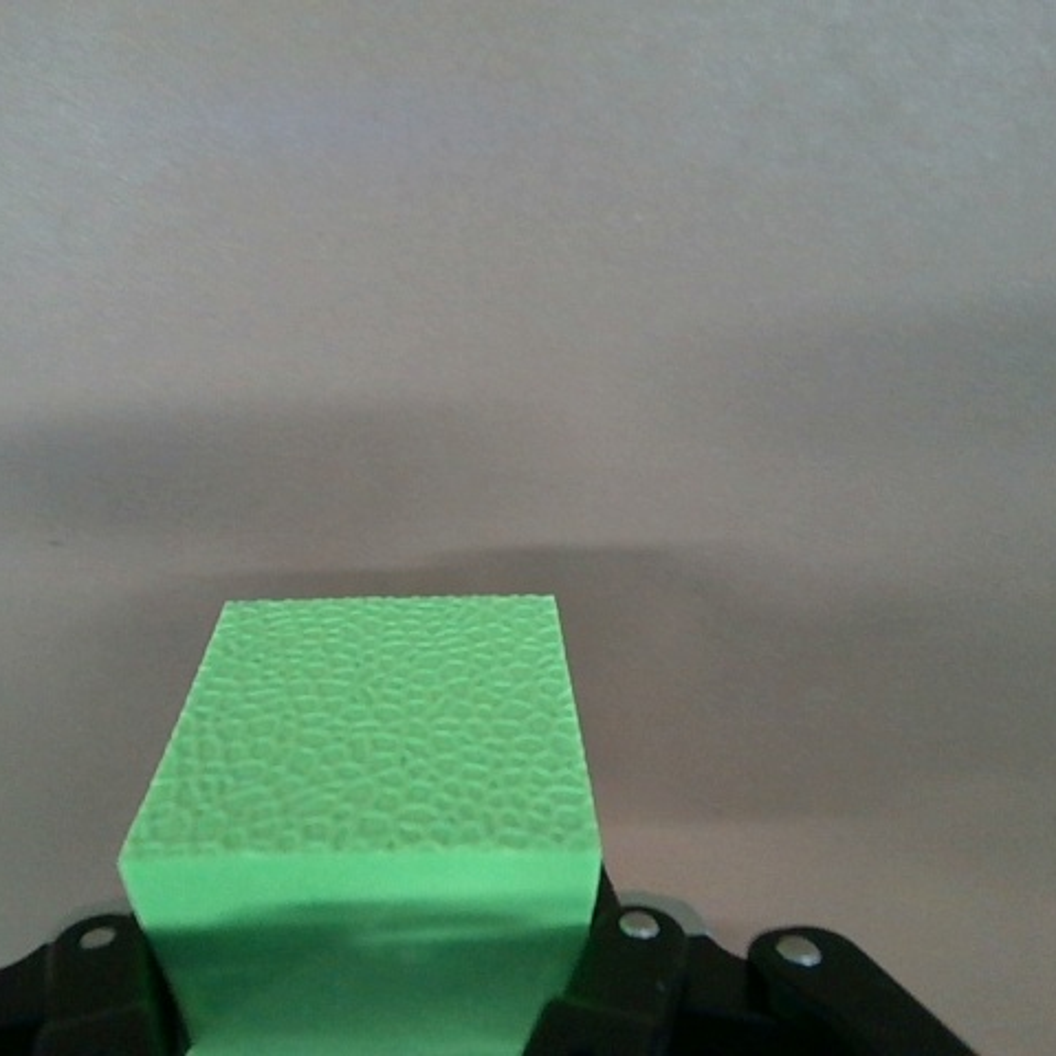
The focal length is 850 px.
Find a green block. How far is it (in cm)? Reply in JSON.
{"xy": [364, 848], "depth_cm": 10.2}
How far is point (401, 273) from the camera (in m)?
0.196
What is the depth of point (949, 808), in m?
0.226
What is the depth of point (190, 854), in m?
0.102
